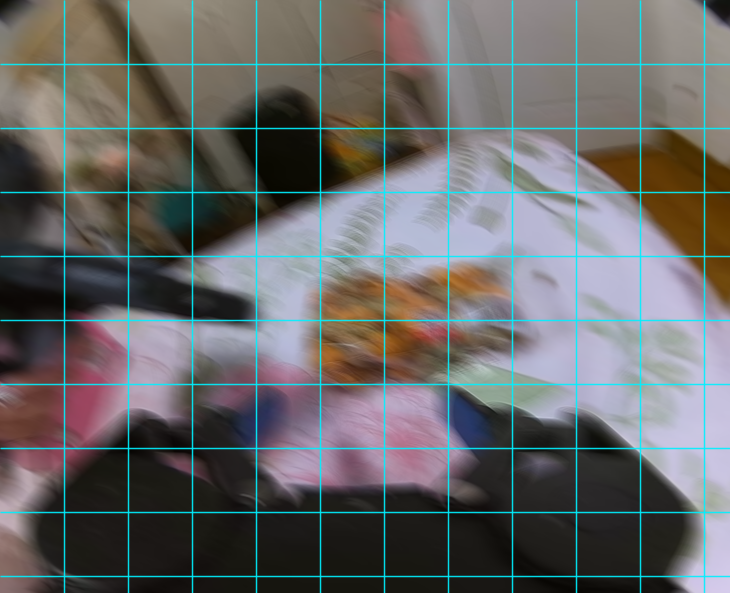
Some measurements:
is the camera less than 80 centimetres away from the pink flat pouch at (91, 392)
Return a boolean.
True

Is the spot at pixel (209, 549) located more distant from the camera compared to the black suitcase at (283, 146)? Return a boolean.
False

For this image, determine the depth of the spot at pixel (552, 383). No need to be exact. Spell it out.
Seventeen centimetres

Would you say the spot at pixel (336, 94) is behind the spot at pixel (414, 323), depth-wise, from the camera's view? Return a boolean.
True

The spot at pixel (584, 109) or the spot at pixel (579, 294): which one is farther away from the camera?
The spot at pixel (584, 109)

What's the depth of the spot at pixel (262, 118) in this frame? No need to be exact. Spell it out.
One hundred twenty-seven centimetres

